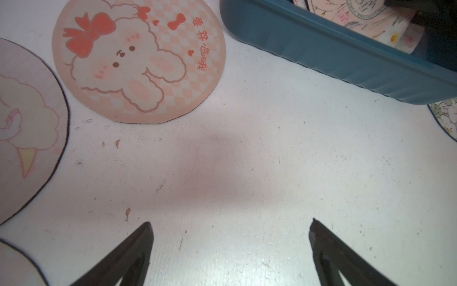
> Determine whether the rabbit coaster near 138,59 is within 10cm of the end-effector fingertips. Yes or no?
No.
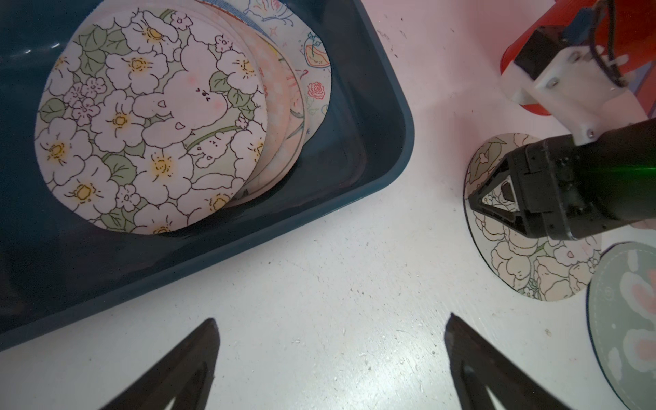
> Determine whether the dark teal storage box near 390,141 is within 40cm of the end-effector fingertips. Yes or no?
Yes.
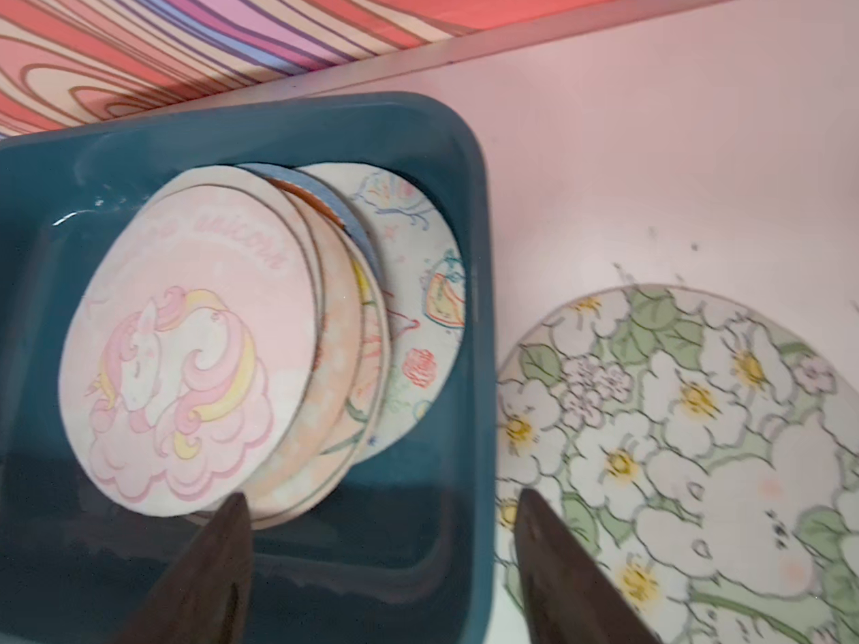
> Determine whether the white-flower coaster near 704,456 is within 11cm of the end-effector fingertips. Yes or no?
No.
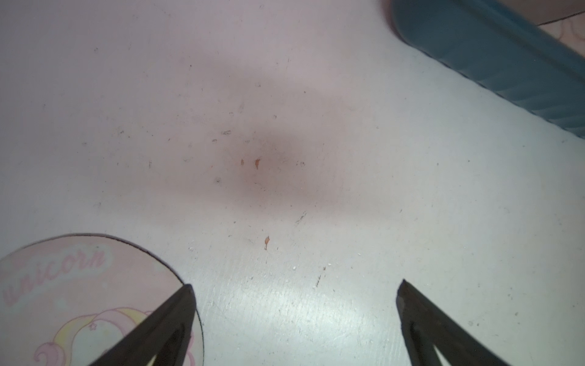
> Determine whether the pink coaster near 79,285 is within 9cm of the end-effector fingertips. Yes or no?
No.
